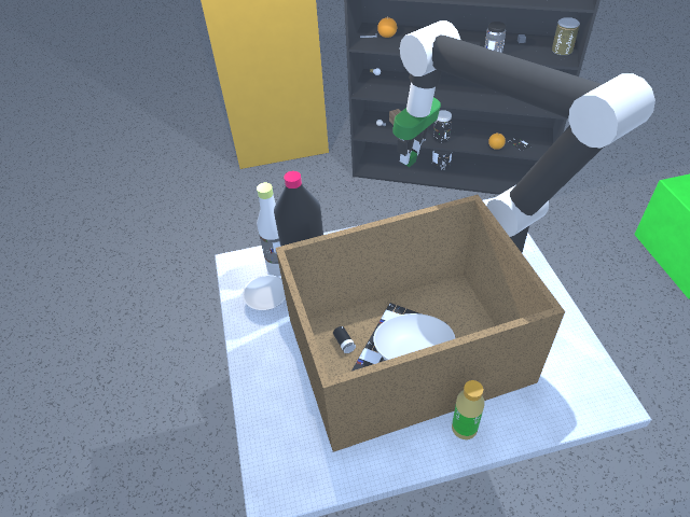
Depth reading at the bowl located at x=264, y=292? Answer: About 1.24 meters
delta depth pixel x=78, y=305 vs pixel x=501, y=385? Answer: About 1.17 meters
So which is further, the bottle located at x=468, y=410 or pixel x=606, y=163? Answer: Pixel x=606, y=163
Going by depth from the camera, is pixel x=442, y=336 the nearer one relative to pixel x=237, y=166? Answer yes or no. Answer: Yes
